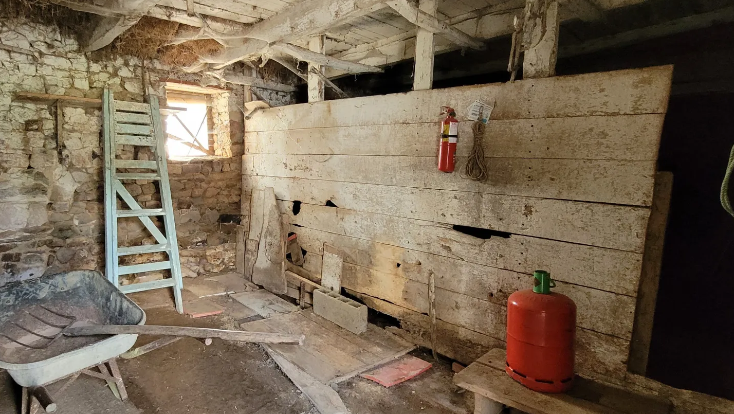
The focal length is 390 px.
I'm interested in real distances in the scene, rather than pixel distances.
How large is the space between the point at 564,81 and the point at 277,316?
302 centimetres

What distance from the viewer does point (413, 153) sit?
3.32 m

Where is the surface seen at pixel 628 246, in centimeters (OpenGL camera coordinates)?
(141, -22, -246)

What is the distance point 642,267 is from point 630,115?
0.85 metres

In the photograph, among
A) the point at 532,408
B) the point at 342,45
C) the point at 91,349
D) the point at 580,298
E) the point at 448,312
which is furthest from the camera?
the point at 342,45

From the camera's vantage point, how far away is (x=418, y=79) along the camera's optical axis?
332cm

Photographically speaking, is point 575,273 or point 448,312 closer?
point 575,273

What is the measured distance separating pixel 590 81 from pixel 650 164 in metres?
0.57

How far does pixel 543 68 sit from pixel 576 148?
56 cm

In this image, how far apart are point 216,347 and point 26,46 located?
10.8 feet

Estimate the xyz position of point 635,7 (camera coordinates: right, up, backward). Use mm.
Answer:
(1827, 1399, -3151)

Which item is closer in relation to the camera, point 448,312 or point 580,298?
point 580,298

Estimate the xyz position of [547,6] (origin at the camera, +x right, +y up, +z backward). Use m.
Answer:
(1.03, 1.19, -2.57)

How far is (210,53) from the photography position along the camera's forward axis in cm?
395

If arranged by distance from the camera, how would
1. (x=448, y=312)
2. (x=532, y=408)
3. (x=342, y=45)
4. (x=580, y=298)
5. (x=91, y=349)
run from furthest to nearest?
(x=342, y=45) → (x=448, y=312) → (x=580, y=298) → (x=532, y=408) → (x=91, y=349)

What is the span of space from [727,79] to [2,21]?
6.18 m

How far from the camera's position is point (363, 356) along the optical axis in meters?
3.17

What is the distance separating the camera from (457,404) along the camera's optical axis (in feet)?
9.06

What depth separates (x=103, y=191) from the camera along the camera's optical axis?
3772mm

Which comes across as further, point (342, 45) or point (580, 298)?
point (342, 45)

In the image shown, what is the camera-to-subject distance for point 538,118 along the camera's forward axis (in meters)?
2.72

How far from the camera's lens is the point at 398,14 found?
3.19 metres

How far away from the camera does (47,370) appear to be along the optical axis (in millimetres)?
1720
